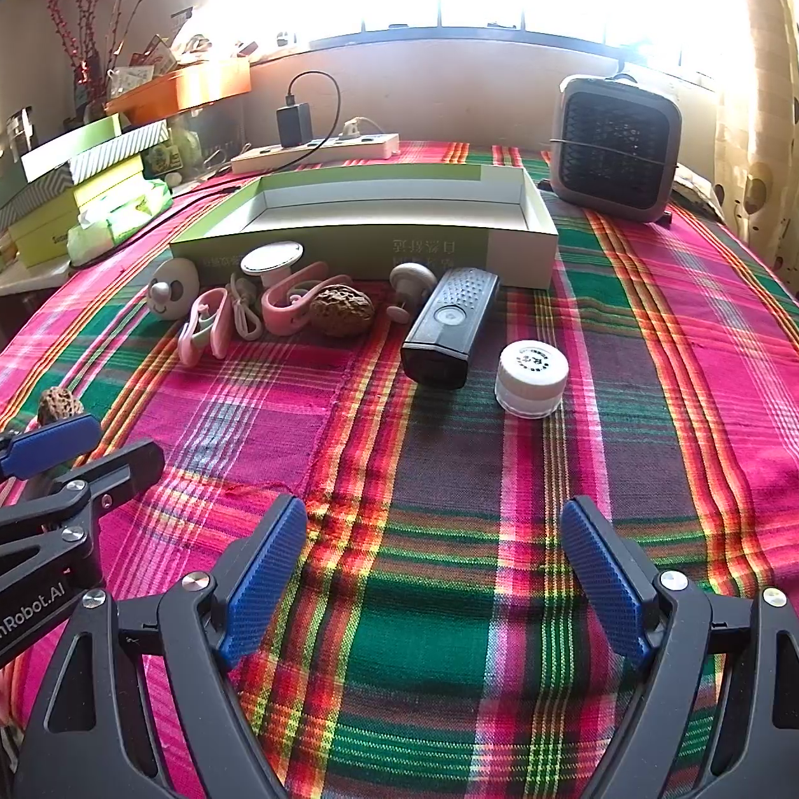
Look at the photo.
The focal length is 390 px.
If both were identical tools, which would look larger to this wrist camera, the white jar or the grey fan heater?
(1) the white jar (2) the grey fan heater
(1) the white jar
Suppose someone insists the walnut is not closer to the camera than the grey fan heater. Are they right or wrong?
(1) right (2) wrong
(2) wrong
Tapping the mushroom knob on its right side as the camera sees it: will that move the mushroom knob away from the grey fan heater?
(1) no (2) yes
(2) yes
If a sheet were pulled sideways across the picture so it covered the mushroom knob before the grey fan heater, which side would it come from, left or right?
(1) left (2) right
(1) left
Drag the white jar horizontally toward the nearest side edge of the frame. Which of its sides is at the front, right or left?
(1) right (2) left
(1) right
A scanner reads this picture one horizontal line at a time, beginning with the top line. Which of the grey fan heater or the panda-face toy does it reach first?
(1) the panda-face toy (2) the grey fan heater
(2) the grey fan heater
